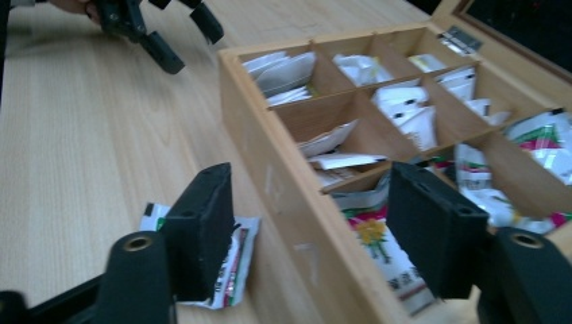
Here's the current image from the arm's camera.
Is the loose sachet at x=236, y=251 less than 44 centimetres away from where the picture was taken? yes
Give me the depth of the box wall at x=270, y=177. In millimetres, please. Around 199 millimetres.
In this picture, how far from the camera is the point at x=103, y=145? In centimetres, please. Approximately 25.4 centimetres.
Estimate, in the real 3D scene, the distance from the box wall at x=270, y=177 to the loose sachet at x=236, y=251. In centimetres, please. Just about 5.4 centimetres.
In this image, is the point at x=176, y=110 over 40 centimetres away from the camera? no
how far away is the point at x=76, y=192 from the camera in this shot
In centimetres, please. Roughly 22.2 centimetres.
